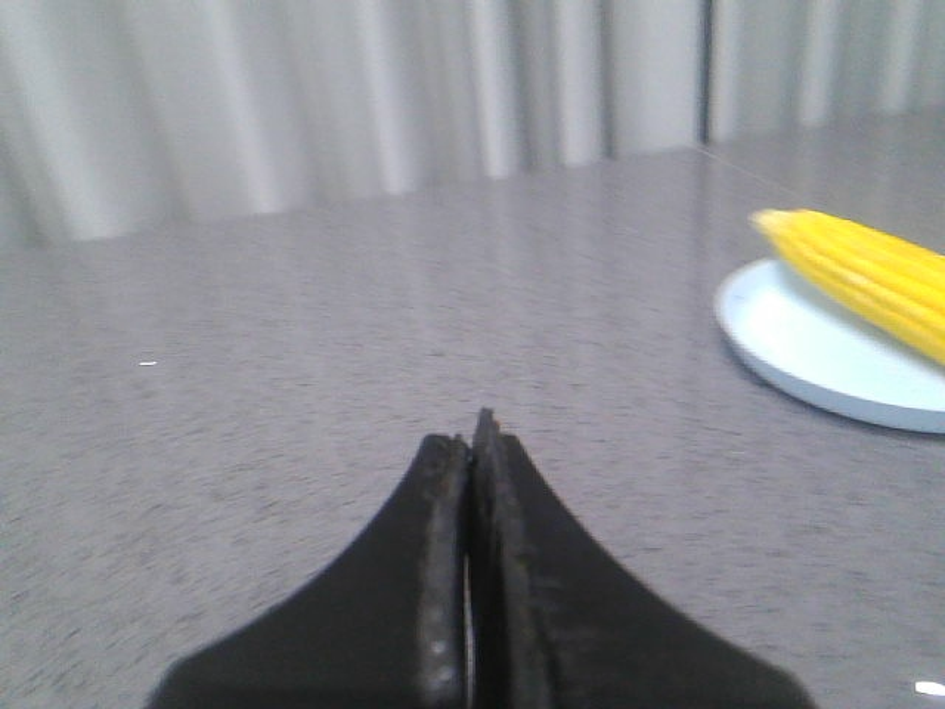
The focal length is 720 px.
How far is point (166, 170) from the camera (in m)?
0.694
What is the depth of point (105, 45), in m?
0.634
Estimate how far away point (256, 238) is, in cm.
66.8
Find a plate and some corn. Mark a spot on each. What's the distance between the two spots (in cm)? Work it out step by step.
Plate: at (802, 340), depth ~ 41.8 cm
Corn: at (877, 273), depth ~ 40.1 cm
Gap in the image plane ~ 5.0 cm
Depth gap = 41.8 - 40.1 = 1.7 cm
Total distance = sqrt(gap in the image plane**2 + depth gap**2) = sqrt(5.0**2 + 1.7**2) = 5.3 cm
